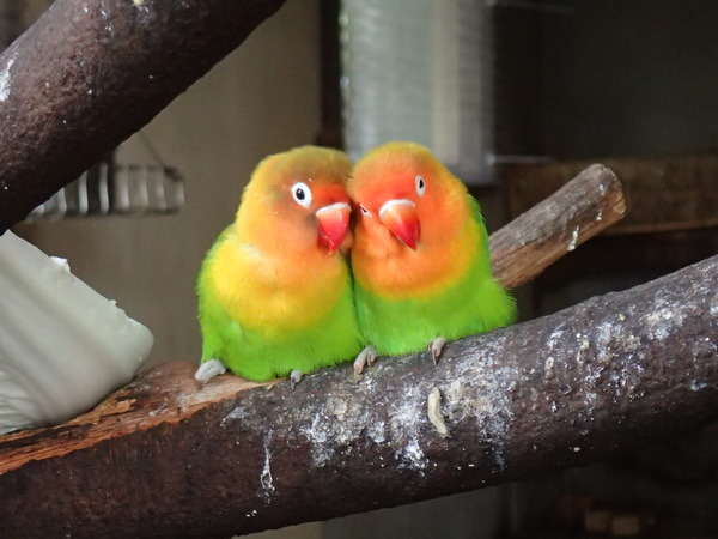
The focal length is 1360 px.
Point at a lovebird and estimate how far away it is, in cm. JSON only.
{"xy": [281, 273], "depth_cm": 55.0}
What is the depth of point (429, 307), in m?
0.55
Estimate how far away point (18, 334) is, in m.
0.54
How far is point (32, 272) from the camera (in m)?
0.53
